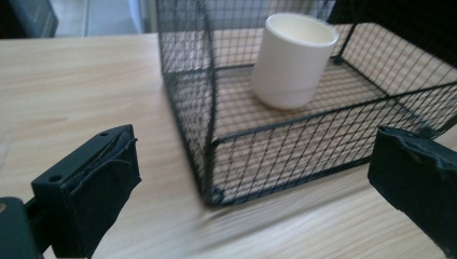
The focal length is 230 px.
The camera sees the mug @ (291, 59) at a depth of 242 millimetres.
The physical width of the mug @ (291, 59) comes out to 77 millimetres.
